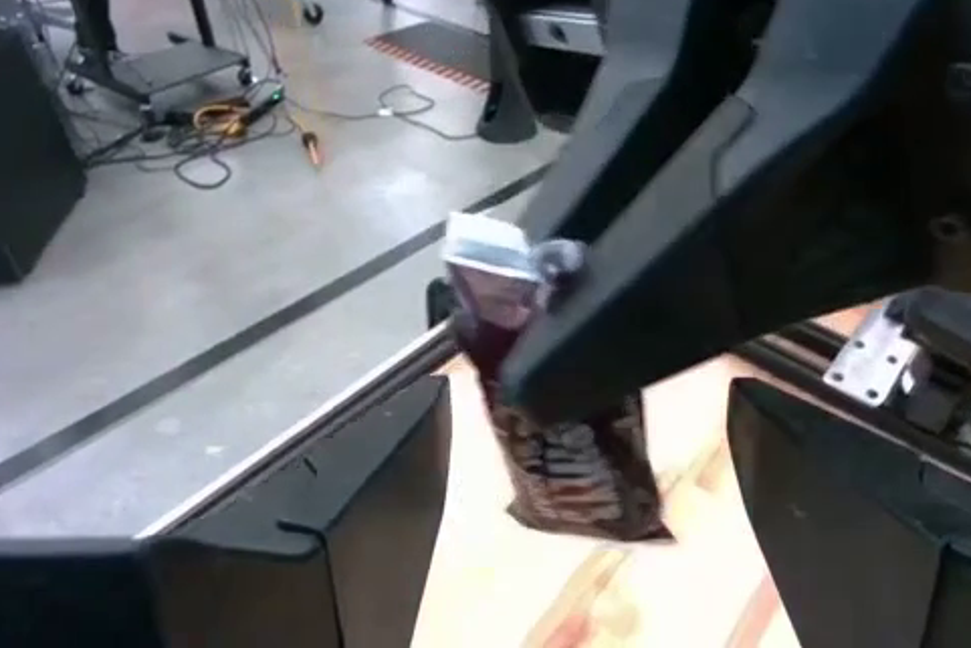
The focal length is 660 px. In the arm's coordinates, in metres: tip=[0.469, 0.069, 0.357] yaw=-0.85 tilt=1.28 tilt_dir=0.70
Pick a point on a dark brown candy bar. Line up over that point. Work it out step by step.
Dark brown candy bar: pixel (564, 451)
Spot straight below the gripper: (593, 404)
Error right in the picture: about -0.006 m
Error up in the picture: about -0.012 m
Picture right, in the arm's axes = (cos(yaw), sin(yaw)) = (cos(-0.85), sin(-0.85)) = (0.660, -0.751)
Picture up, in the arm's axes = (-sin(yaw), cos(yaw)) = (0.751, 0.660)
Move = error right * picture right + error up * picture up = -0.006 * (0.660, -0.751) + (-0.012) * (0.751, 0.660) = (-0.013, -0.003) m
Goal = tip + move = (0.469, 0.069) + (-0.013, -0.003) = (0.456, 0.066) m
Distance to move = sqrt((-0.013)^2 + (-0.003)^2) = 0.013 m
Lined up already (within 0.02 m)? 0.013 < 0.02, so yes
